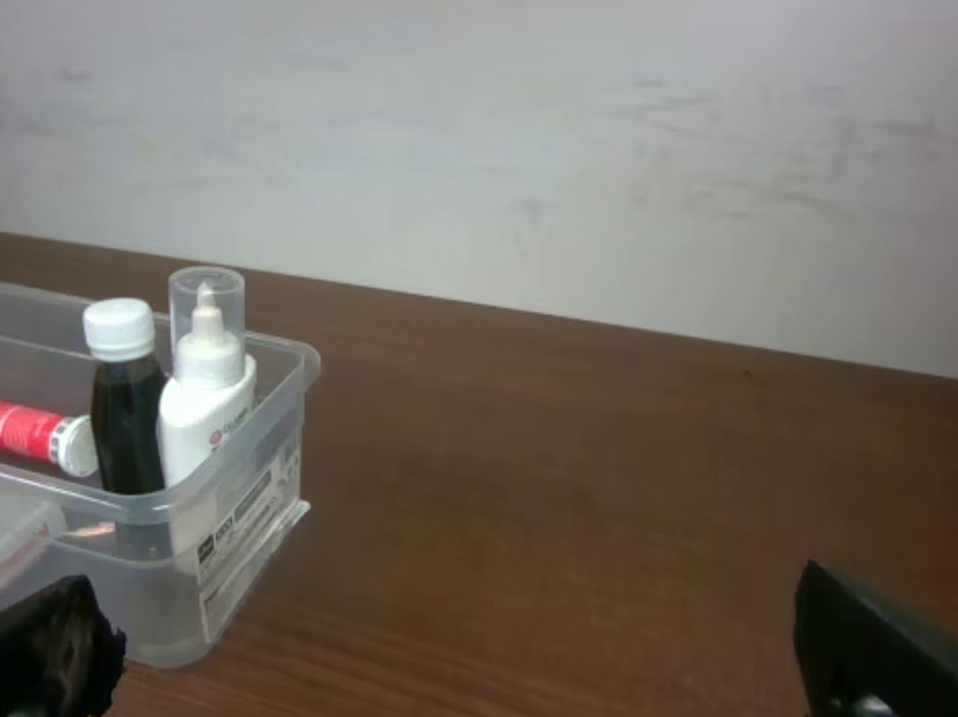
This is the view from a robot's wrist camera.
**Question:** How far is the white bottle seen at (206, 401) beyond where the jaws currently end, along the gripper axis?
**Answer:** 7.0 inches

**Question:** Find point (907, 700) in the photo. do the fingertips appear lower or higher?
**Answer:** higher

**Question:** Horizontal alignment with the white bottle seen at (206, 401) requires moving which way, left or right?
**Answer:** left

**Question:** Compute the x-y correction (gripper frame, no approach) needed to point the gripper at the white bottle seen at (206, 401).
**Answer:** 3.6 inches to the left; 2.3 inches down

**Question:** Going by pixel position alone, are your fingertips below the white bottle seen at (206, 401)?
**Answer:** yes

